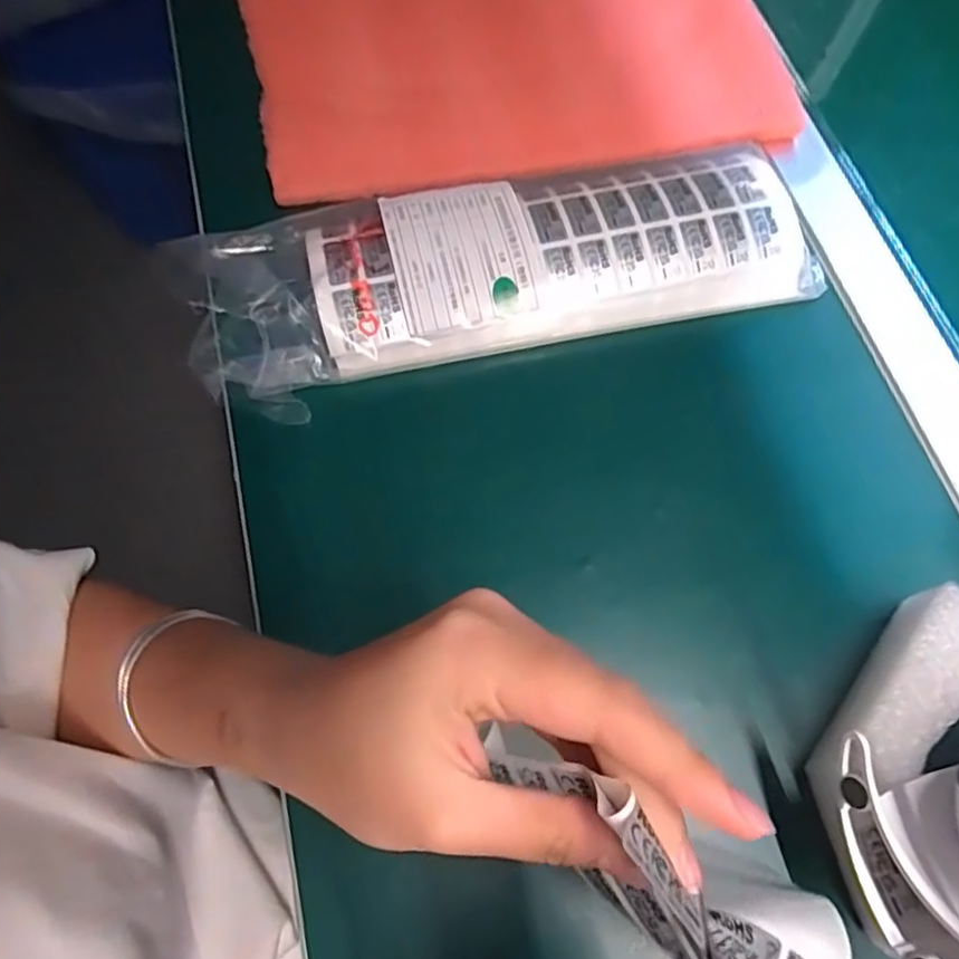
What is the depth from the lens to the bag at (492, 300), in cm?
36.3
